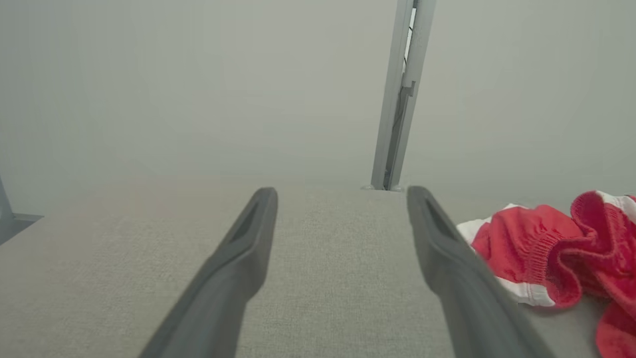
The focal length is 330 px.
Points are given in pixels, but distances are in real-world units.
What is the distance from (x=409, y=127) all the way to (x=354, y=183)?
0.191 metres

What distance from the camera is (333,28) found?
0.657m

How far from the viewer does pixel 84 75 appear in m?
0.723

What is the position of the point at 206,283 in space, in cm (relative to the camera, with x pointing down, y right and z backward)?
(2.3, -2.4, -7.4)

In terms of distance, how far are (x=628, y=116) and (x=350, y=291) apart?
82.8 centimetres

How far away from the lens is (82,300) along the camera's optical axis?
10.94 inches

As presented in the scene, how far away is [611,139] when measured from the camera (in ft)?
2.295

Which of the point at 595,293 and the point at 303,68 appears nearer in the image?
the point at 595,293

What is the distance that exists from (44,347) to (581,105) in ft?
3.117

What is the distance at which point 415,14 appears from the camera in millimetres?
645

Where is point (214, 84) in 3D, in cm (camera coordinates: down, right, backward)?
(-20.4, -22.2, -71.9)

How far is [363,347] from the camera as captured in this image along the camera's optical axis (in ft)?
0.796

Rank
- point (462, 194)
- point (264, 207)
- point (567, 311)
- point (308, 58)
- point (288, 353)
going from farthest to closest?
point (462, 194)
point (308, 58)
point (567, 311)
point (288, 353)
point (264, 207)

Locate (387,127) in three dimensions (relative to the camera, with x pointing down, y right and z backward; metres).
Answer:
(-0.120, 0.162, -0.740)

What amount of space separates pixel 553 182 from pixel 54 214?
0.971m

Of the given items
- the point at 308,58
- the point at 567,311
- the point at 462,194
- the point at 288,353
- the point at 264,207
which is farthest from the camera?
the point at 462,194

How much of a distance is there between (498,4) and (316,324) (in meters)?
0.696

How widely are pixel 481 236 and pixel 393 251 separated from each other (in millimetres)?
96

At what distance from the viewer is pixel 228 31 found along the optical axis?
2.198 feet

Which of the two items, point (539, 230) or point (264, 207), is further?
point (539, 230)

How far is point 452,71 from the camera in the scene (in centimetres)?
68.1

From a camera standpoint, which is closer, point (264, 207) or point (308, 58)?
point (264, 207)

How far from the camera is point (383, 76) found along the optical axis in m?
0.690
